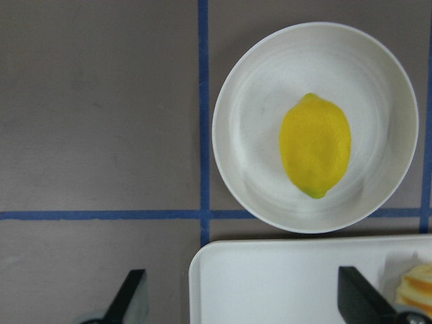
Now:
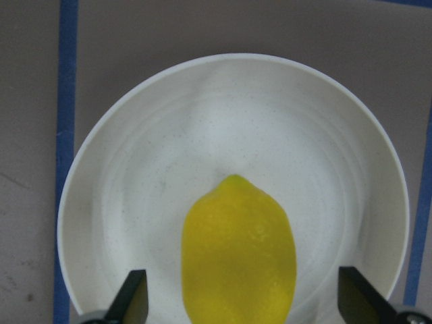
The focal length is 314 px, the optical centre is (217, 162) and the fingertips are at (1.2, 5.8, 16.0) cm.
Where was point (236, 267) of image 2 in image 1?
[317, 137]
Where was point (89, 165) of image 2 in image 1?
[225, 98]
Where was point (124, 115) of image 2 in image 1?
[242, 67]
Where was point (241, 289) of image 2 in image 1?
[321, 147]
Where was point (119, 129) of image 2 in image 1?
[238, 76]
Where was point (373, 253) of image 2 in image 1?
[397, 142]
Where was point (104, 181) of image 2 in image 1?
[230, 108]
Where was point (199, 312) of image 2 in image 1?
[298, 162]
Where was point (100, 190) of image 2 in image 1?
[228, 114]
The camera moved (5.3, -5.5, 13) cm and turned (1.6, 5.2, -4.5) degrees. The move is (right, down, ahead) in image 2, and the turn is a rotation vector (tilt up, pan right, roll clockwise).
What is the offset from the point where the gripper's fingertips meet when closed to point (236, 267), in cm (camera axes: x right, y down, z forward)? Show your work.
In image 1: (317, 137)
Lens distortion: small
Without the rotation = (317, 137) rotated by (-1.6, -5.2, 4.5) degrees = (288, 153)
Shift in y = 153 - 267 = -114 px
Pixels from centre = 153 - 162 = -9 px
Depth = (focal length * move down - pixels from centre * move ahead) / shift = (314 * (-5.5) - (-9) * 13) / (-114) = (-1727 - (-117)) / (-114) = -1610 / (-114) = 14.1 cm
Right of the camera = (x - centre x) * depth / focal length = (236 - 217) * 14.1 / 314 = 0.9 cm
Down from the camera = (y - centre y) * depth / focal length = (267 - 162) * 14.1 / 314 = 4.7 cm
From the fingertips = (right, down, depth) - fingertips = (0.9, 4.7, 14.1) - (1.2, 5.8, 16.0) = (-0.3, -1.1, -1.9) cm
Would the fingertips close on that exact spot? maybe
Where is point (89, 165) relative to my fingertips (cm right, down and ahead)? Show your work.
In image 1: (225, 98)
Lens distortion: small
Without the rotation = (225, 98) rotated by (-1.6, -5.2, 4.5) degrees = (201, 107)
Shift in x = 201 - 89 = 112 px
Pixels from centre = 201 - 217 = -16 px
Depth = (focal length * move right - pixels from centre * move ahead) / shift = (314 * 5.3 - (-16) * 13) / 112 = (1664.2 - (-208)) / 112 = 1872.2 / 112 = 16.7 cm
Right of the camera = (x - centre x) * depth / focal length = (89 - 217) * 16.7 / 314 = -6.8 cm
Down from the camera = (y - centre y) * depth / focal length = (165 - 162) * 16.7 / 314 = 0.2 cm
From the fingertips = (right, down, depth) - fingertips = (-6.8, 0.2, 16.7) - (1.2, 5.8, 16.0) = (-8.0, -5.6, 0.7) cm
Would the fingertips close on that exact spot? no
